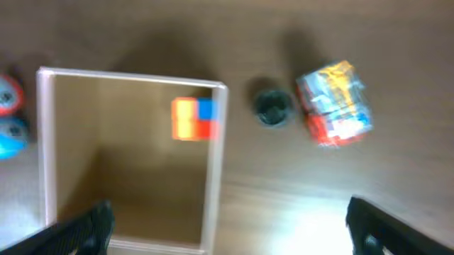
Determine whether the multicoloured cube at pixel column 193, row 110 is positioned to the right of the gripper in the frame. Answer yes or no. No
Is the container at pixel column 114, row 159 still farther away than 4 in along the line the tool tip is pointing? Answer yes or no. Yes
By how much, and which way, is the container at pixel column 114, row 159 off to the side of the gripper (inches)? Just the number. Count right as positive. -6.6
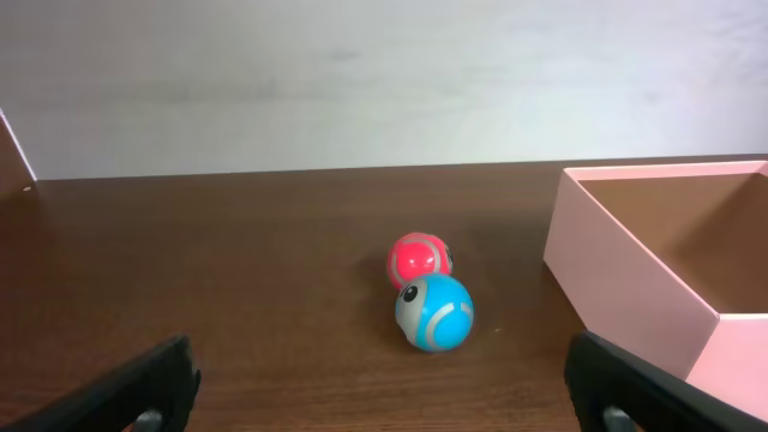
Determine whether the blue ball at pixel column 433, row 306 is positioned to the right of the gripper in the frame. Answer yes or no. Yes
Is the blue ball at pixel column 433, row 306 still farther away than 10 in along the line the tool tip is pointing? Answer yes or no. No
By how much, and which way, is the red ball at pixel column 420, row 257 off to the side of the gripper (inches)? Just the number. Positive means right. +1.2
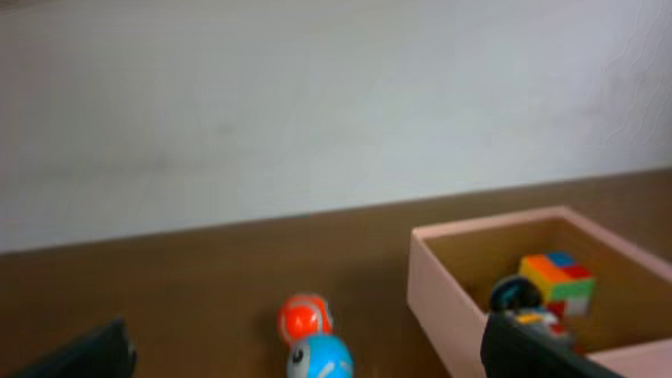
Determine whether the multicoloured cube at pixel column 563, row 279 is positioned to the right of the gripper in the frame. Answer yes or no. Yes
Is the multicoloured cube at pixel column 563, row 279 still farther away than 6.3 in along the line the tool tip is pointing? Answer yes or no. Yes
By how much, and which way, is the blue ball at pixel column 318, row 362 off to the side of the gripper (inches)? Just the number. Use signs: + is right. +0.3
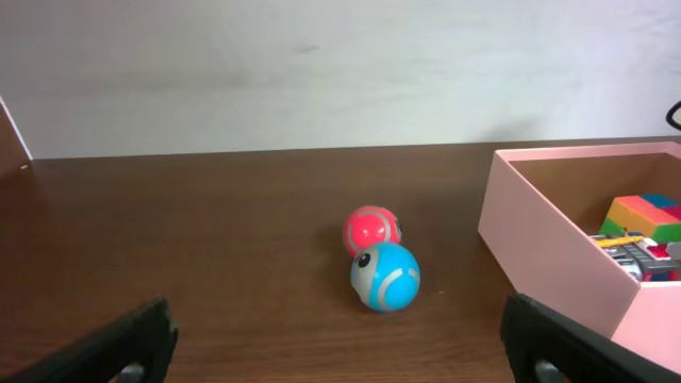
Determine whether the red ball at pixel column 372, row 228 is positioned to the right of the gripper in the frame. Answer yes or no. Yes
Is the multicoloured cube at pixel column 646, row 213 still farther away than 16 in along the line the tool tip is pointing? Answer yes or no. No
By how much, and which way, is the multicoloured cube at pixel column 646, row 213 off to the side of the gripper (inches)? Just the number. Use signs: + is right. +11.8
